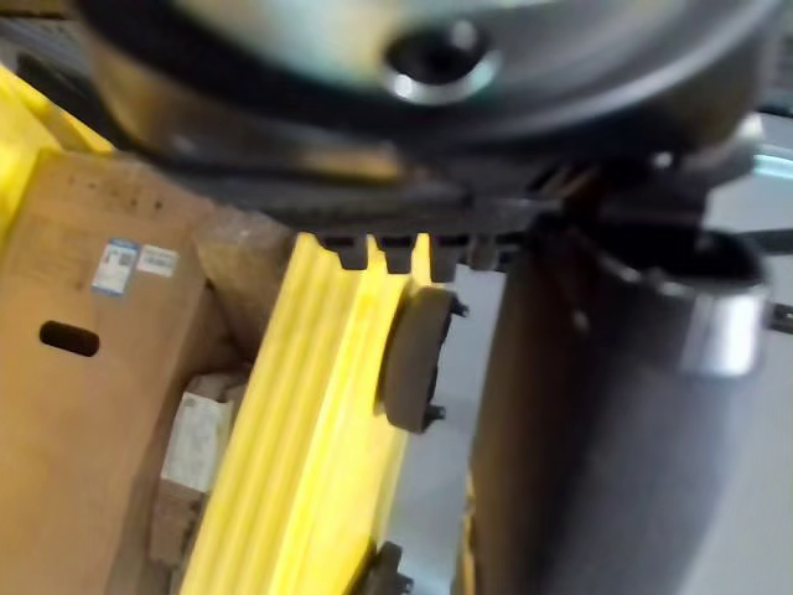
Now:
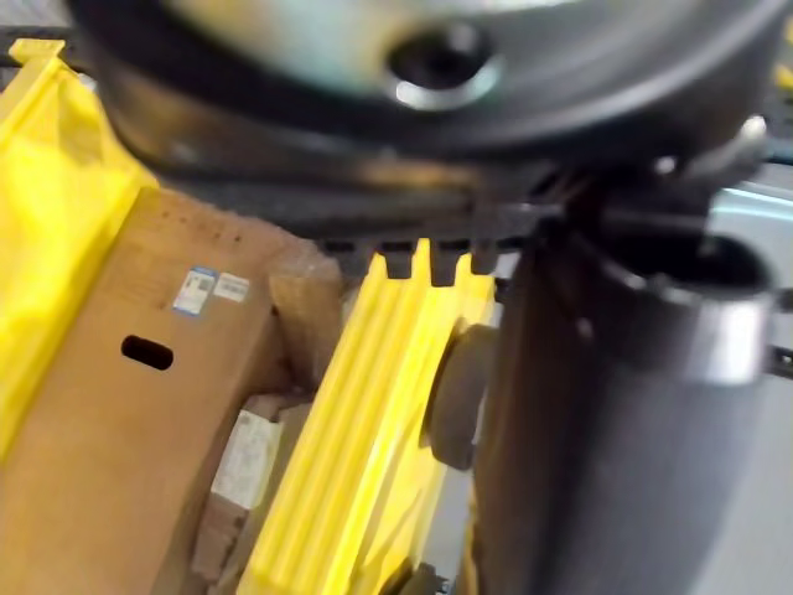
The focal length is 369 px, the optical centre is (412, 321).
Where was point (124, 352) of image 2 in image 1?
[43, 340]
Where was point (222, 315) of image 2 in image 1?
[150, 292]
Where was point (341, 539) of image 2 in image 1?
[289, 522]
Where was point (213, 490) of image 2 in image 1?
[163, 476]
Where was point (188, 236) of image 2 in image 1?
[101, 204]
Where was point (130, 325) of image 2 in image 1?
[47, 309]
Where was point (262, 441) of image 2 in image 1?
[211, 423]
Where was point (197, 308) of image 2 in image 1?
[120, 285]
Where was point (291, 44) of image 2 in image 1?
moved
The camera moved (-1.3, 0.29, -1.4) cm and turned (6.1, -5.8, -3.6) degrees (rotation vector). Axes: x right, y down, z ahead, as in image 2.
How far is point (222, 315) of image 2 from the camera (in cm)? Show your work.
Match in image 1: (150, 292)
Lens distortion: small
Corrected for the turn = (150, 292) rotated by (-6.1, 5.8, 3.6) degrees = (205, 318)
Shift in x = 205 - 222 = -17 px
Pixels from centre = 205 - 412 = -207 px
Depth = (focal length * move right - pixels from centre * move ahead) / shift = (369 * (-1.3) - (-207) * (-1.4)) / (-17) = (-479.7 - 289.8) / (-17) = -769.5 / (-17) = 45.3 cm
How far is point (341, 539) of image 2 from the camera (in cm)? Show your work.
Match in image 1: (289, 522)
Lens distortion: small
Corrected for the turn = (289, 522) rotated by (-6.1, 5.8, 3.6) degrees = (309, 561)
Shift in x = 309 - 341 = -32 px
Pixels from centre = 309 - 412 = -103 px
Depth = (focal length * move right - pixels from centre * move ahead) / shift = (369 * (-1.3) - (-103) * (-1.4)) / (-32) = (-479.7 - 144.2) / (-32) = -623.9 / (-32) = 19.5 cm
